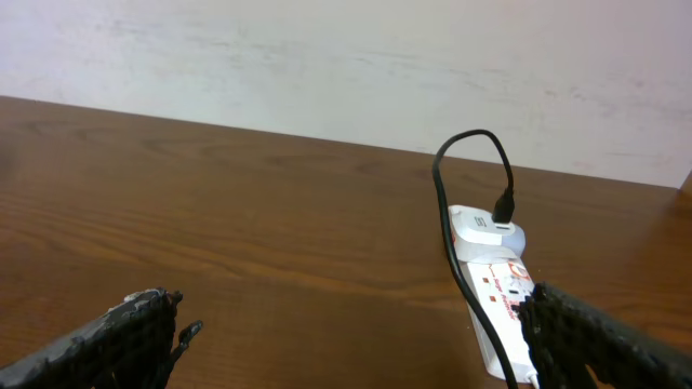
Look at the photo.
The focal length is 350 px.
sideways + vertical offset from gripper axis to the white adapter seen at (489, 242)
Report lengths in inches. 5.4 inches right and 4.3 inches down.
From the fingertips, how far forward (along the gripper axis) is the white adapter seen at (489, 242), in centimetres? Approximately 21.2 centimetres.
